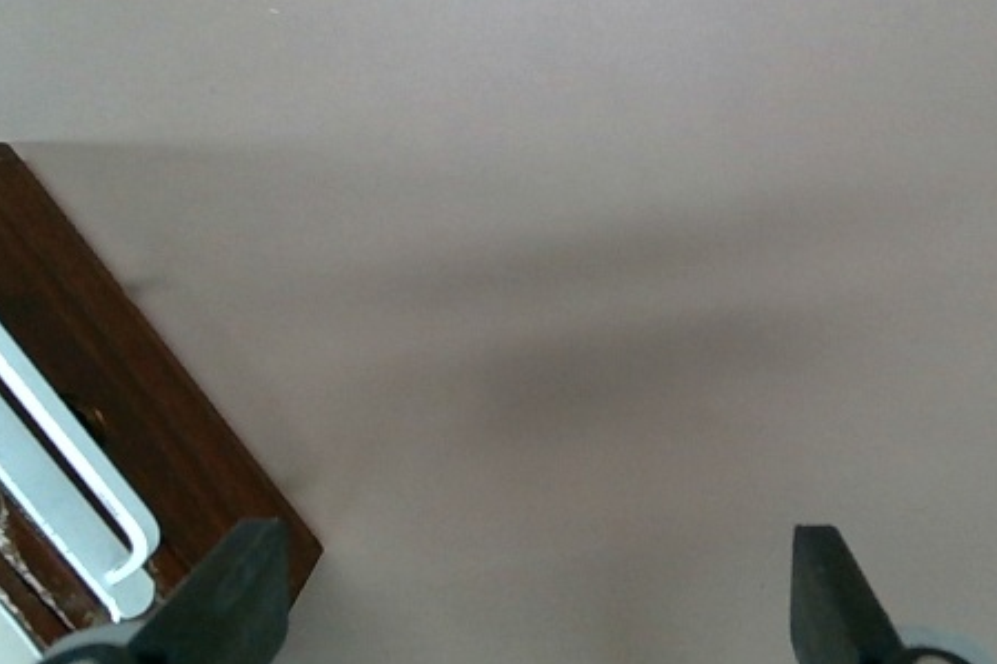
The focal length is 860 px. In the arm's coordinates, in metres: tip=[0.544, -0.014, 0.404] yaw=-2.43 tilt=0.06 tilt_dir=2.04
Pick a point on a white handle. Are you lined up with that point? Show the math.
White handle: pixel (27, 443)
Where the gripper would land: (583, 159)
Gap right in the picture ≈ -0.281 m
Gap up in the picture ≈ -0.117 m
Picture right, in the arm's axes = (cos(yaw), sin(yaw)) = (cos(-2.43), sin(-2.43)) = (-0.757, -0.653)
Picture up, in the arm's axes = (-sin(yaw), cos(yaw)) = (0.653, -0.757)
Move = gap right × picture right + gap up × picture up = -0.281 × (-0.757, -0.653) + (-0.117) × (0.653, -0.757) = (0.136, 0.272) m
Target = tip + move = (0.544, -0.014) + (0.136, 0.272) = (0.680, 0.258) m
Distance to move = √(0.136² + 0.272²) = 0.304 m
Lined up (within 0.02 m)? 0.304 ≥ 0.02, so no
